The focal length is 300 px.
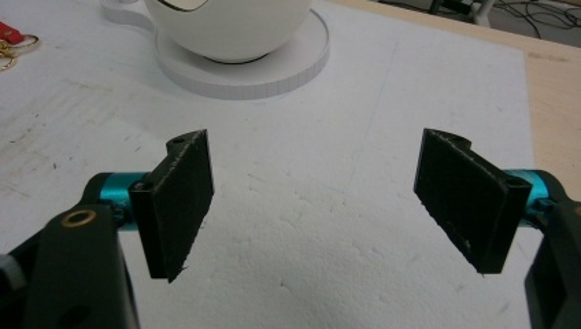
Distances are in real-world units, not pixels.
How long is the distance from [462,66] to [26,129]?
37.5cm

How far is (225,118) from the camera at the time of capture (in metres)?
0.23

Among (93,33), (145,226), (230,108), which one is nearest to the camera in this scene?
(145,226)

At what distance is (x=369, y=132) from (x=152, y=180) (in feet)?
0.60

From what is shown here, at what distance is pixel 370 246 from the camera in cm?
17.3

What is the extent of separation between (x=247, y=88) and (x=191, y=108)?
48 millimetres

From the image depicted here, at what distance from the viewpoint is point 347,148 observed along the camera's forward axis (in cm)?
21.8

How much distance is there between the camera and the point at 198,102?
24.3 cm

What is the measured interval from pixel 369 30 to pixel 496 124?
16.1 cm

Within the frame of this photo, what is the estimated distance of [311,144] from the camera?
21.9cm

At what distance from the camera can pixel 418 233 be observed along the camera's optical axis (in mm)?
179

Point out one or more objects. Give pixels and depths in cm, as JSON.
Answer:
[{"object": "eggshell-shaped white bowl", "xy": [226, 28], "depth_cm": 20.4}]

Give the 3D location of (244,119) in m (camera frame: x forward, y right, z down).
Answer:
(0.233, -0.035, -0.034)

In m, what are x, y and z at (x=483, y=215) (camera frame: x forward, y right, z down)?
(0.080, 0.052, 0.014)

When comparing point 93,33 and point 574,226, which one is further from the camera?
point 93,33

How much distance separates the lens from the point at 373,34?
0.32 m

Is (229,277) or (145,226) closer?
(145,226)

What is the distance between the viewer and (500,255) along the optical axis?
7.9 cm
